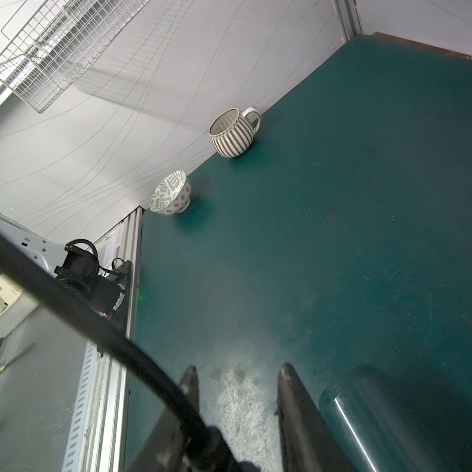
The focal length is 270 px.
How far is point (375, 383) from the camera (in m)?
0.218
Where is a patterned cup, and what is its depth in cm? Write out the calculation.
Position in the image: (231, 130)
Edge pixels: (218, 152), (250, 107)
Size in pixels = sqrt((250 - 218)^2 + (152 - 107)^2) = 55 px
Real size: about 12.5 cm
Distance = focal length * real size / size in pixels = 270 * 12.5 / 55 = 61.4 cm
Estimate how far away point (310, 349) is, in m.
0.322
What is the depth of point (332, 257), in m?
0.374
